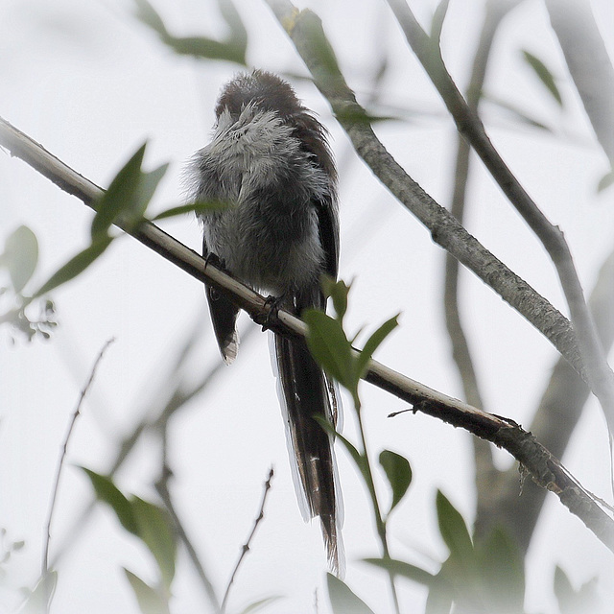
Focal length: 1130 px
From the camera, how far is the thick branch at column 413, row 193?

0.345 metres

